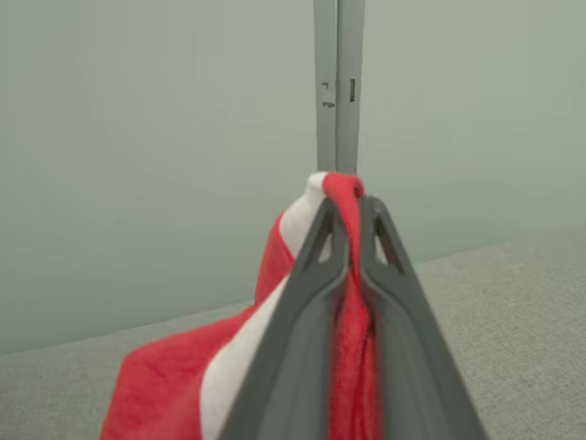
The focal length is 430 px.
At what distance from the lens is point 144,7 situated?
0.44 meters

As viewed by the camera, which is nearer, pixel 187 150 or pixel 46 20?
pixel 46 20

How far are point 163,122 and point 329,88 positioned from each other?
0.22 metres

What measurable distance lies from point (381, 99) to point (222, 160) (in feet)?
0.80

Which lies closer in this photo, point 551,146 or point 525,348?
point 525,348

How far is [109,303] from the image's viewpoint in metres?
0.60

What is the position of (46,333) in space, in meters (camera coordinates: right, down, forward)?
(-0.314, 0.145, 0.586)

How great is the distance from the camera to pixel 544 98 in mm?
657

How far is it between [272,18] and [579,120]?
0.57 m

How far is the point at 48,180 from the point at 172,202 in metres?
0.14

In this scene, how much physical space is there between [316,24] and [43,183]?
363mm

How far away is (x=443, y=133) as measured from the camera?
65.3 centimetres

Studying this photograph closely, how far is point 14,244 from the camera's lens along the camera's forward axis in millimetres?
511

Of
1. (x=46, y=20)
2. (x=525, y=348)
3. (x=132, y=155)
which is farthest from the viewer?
(x=132, y=155)

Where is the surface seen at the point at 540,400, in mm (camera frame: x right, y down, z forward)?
(161, 119, 268)

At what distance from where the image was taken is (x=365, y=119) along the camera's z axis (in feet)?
2.00

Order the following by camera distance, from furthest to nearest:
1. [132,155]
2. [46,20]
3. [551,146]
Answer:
1. [551,146]
2. [132,155]
3. [46,20]

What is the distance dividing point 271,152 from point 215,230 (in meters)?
0.14

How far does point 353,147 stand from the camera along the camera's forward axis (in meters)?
0.62

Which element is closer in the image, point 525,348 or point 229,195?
point 525,348

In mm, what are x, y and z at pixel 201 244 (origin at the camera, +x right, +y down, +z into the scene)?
(-124, 34, 611)

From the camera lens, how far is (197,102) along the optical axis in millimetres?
512

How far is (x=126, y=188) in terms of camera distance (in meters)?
0.53
